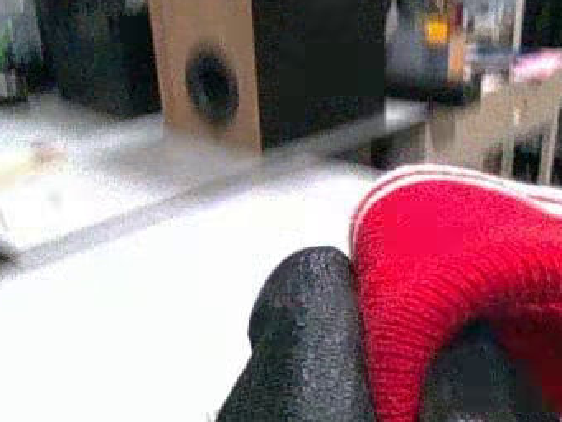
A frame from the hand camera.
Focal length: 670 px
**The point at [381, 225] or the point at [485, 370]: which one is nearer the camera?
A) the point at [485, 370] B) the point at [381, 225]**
A

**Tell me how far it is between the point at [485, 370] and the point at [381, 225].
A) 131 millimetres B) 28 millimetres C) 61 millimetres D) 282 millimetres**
B

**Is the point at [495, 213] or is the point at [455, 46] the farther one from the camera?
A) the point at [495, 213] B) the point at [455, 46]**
B

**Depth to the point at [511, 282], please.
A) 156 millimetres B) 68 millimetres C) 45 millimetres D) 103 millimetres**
B

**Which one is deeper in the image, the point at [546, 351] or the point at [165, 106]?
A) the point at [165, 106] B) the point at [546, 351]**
A

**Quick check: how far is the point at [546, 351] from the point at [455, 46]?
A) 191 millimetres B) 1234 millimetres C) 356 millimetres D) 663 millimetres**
B

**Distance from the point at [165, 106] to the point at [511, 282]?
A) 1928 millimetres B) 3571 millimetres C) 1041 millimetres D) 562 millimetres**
C

